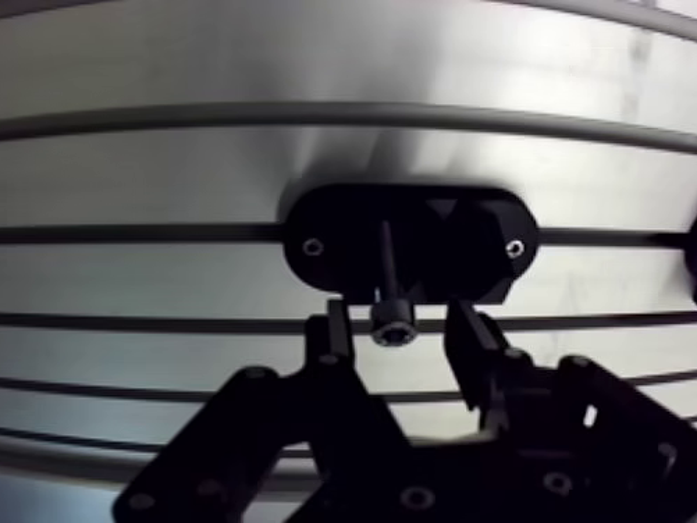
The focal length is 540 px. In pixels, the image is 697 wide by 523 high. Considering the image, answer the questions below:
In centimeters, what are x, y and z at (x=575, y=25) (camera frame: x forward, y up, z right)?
(17.0, 8.6, 8.4)

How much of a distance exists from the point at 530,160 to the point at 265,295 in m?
0.125

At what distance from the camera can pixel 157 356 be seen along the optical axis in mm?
246

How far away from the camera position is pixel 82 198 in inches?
7.68

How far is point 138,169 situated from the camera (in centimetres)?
19.1

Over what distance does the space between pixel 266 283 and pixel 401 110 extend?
0.299ft

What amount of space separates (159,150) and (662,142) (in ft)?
0.695

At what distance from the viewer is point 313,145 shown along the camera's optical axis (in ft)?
0.630

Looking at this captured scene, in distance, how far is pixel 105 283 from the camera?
220mm

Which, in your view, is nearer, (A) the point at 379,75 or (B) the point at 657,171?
(A) the point at 379,75

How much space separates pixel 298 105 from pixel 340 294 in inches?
2.98

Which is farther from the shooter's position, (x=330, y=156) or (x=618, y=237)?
(x=618, y=237)

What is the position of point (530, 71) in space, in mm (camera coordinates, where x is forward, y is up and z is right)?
(179, 69, 68)

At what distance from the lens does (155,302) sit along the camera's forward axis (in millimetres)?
227

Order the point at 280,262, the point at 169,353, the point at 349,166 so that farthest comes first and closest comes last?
the point at 169,353, the point at 280,262, the point at 349,166

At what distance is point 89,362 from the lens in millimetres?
247

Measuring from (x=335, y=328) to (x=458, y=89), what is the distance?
96mm

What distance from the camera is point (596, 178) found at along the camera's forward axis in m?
0.207

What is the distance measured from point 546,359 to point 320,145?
0.164m

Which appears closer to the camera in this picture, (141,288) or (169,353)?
(141,288)

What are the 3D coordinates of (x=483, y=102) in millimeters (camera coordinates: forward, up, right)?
(185, 58, 50)

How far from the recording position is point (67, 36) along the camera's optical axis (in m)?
0.158

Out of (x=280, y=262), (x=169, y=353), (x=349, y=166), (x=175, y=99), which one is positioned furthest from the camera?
(x=169, y=353)
